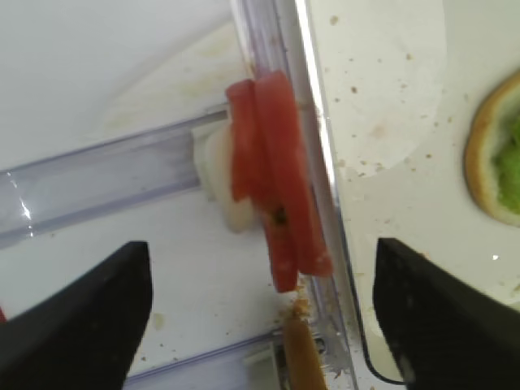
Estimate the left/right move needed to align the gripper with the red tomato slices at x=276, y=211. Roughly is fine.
right by 5 millimeters
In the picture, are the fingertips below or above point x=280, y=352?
above
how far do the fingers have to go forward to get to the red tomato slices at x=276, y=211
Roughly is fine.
around 32 millimeters
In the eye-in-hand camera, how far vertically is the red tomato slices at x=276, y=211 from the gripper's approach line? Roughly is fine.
up by 3 millimeters
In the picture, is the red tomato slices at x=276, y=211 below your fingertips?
no
